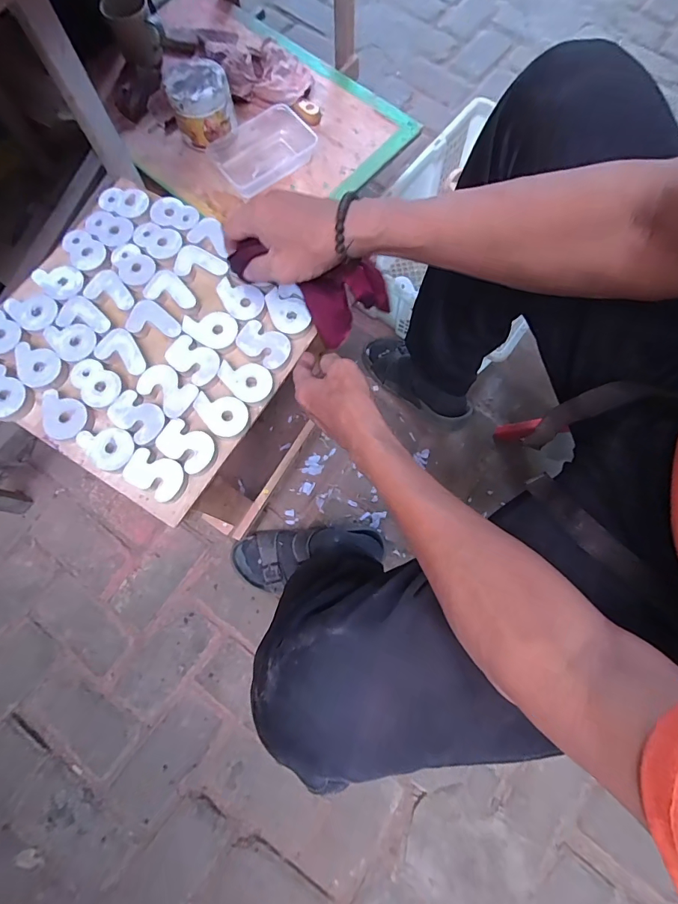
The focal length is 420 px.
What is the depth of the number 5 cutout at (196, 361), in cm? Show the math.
Edge pixels: (171, 343), (215, 376)
Actual size ≈ 6.1 cm
Size in the image = √((215 − 171)² + (376 − 343)²) = 55 px
Distance = focal length × actual size ÷ size in the image = 420 × 6.1 ÷ 55 = 46.6 cm
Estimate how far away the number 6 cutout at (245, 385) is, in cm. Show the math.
Edge pixels: (219, 379), (273, 379)
Actual size ≈ 5.9 cm
Size in the image = 273 − 219 = 54 px
Distance = focal length × actual size ÷ size in the image = 420 × 5.9 ÷ 54 = 45.9 cm
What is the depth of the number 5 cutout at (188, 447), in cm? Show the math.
Edge pixels: (164, 427), (210, 463)
Actual size ≈ 6.2 cm
Size in the image = √((210 − 164)² + (463 − 427)²) = 58 px
Distance = focal length × actual size ÷ size in the image = 420 × 6.2 ÷ 58 = 44.9 cm
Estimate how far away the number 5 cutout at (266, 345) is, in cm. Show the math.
Edge pixels: (241, 329), (288, 359)
Actual size ≈ 6.3 cm
Size in the image = √((288 − 241)² + (359 − 329)²) = 56 px
Distance = focal length × actual size ÷ size in the image = 420 × 6.3 ÷ 56 = 47.2 cm
